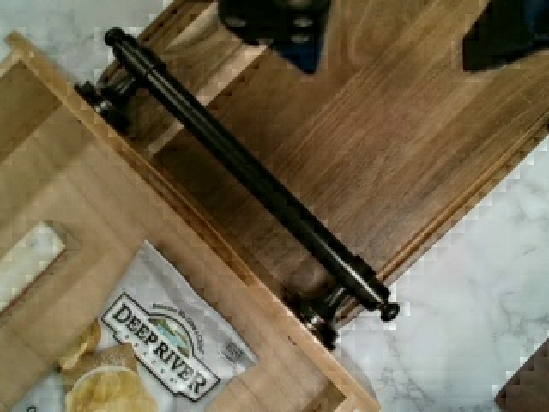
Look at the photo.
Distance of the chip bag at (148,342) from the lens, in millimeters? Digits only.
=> 407
